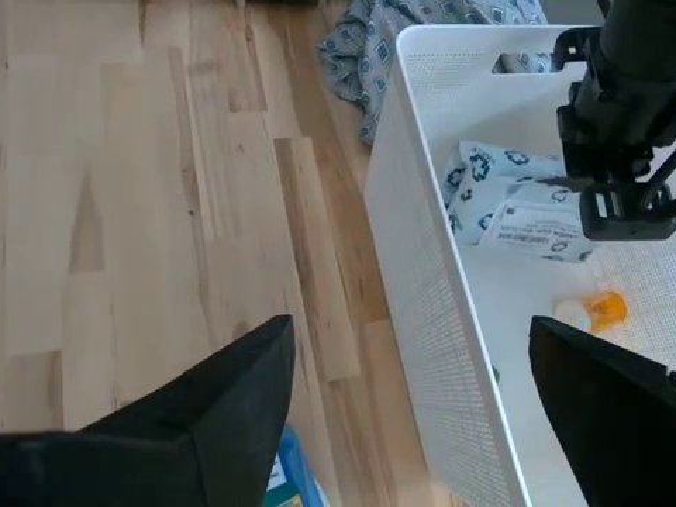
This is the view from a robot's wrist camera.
Input: Compute the depth of the point at column 341, row 241 in camera coordinates.
(A) 0.51m (B) 0.13m (C) 0.26m
Output: (A)
Input: How far off is the point at column 178, row 403 from whoever took this picture?
(A) 0.07m (B) 0.04m
Output: (A)
Input: Which is nearer to the camera, would you say: the point at column 576, row 251 or the point at column 582, row 365?
(A) the point at column 576, row 251 (B) the point at column 582, row 365
Output: (B)
Input: Where along the depth axis is the point at column 396, row 366, counting from the camera?
(A) 0.47m (B) 0.26m (C) 0.84m
Output: (A)
Input: Find the depth of the point at column 14, row 323.
(A) 0.63m (B) 0.43m (C) 0.30m
Output: (B)
